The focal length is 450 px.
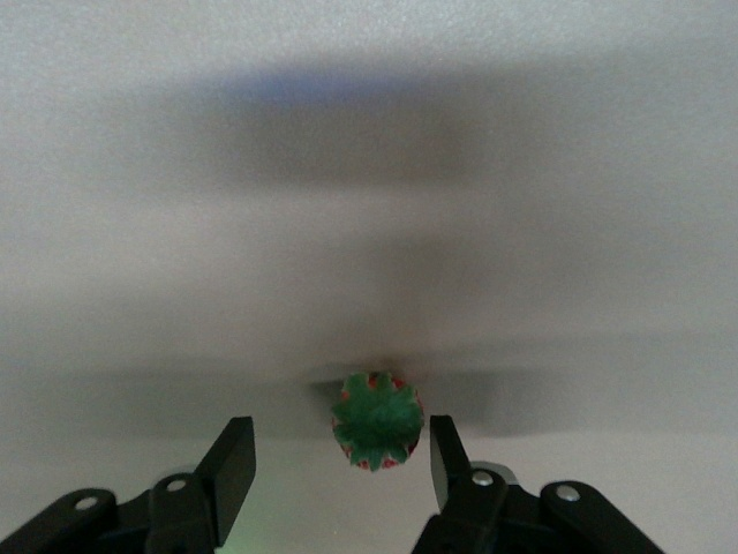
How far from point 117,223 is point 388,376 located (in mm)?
105

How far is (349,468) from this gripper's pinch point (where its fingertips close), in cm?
3.5

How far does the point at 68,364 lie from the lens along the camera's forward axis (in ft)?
0.593

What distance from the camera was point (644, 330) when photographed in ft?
0.472

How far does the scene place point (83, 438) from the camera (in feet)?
0.663

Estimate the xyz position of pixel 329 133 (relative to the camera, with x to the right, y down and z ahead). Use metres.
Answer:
(-0.012, -0.041, 0.126)

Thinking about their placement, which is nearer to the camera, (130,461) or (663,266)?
(663,266)

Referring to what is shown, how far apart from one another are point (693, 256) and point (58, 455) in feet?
0.892

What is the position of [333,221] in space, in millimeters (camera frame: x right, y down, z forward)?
(-12, -18, 138)

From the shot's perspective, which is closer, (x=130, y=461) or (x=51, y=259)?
(x=51, y=259)

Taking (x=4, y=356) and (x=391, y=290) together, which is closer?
(x=391, y=290)

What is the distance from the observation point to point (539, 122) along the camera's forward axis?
0.388 ft

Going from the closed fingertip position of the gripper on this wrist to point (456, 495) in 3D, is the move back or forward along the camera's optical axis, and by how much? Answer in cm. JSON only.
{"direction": "back", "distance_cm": 5.5}

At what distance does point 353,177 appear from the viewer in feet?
0.430

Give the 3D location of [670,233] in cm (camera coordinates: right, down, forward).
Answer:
(8.6, -1.3, 12.8)

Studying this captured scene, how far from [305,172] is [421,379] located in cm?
8.4

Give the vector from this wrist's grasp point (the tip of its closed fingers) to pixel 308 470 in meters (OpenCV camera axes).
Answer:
(-0.017, 0.024, 0.030)

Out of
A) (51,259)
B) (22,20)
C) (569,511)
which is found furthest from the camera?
(51,259)

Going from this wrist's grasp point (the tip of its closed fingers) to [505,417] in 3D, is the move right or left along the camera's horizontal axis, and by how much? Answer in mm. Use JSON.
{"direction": "right", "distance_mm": 61}

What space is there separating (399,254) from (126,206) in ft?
0.295

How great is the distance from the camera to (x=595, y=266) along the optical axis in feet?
0.444

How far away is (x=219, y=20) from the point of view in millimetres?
116

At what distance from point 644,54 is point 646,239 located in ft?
0.165

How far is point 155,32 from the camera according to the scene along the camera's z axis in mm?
119

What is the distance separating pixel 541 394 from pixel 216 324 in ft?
0.396

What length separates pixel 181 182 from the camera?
138 millimetres

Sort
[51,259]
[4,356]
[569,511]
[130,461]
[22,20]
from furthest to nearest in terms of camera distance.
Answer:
[130,461]
[4,356]
[51,259]
[22,20]
[569,511]
